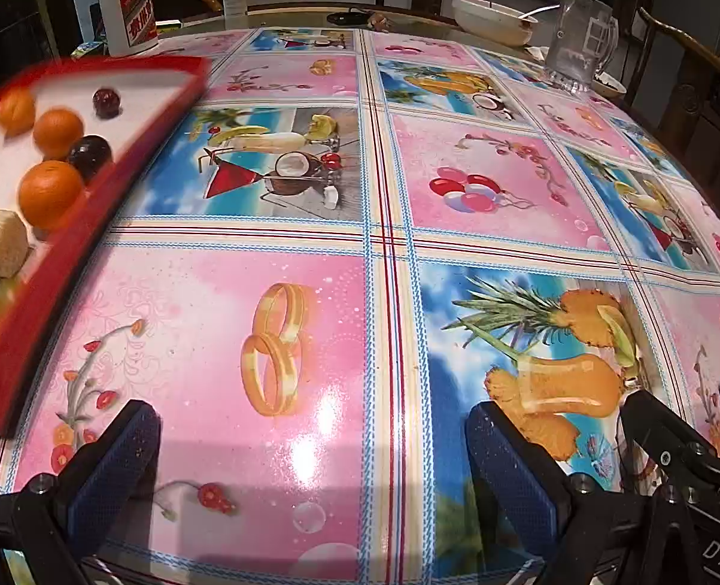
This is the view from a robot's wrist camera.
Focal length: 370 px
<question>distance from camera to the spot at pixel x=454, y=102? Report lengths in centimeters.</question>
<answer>28 cm, roughly.</answer>
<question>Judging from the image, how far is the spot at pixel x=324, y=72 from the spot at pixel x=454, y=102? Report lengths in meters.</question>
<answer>Roughly 0.12 m.</answer>
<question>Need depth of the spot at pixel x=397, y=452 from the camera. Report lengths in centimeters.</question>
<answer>Approximately 11 cm.</answer>
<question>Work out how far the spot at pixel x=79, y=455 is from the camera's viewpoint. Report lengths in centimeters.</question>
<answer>Roughly 6 cm.</answer>
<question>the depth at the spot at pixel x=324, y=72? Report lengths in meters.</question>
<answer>That's 0.29 m.</answer>
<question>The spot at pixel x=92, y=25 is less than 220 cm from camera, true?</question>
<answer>yes</answer>
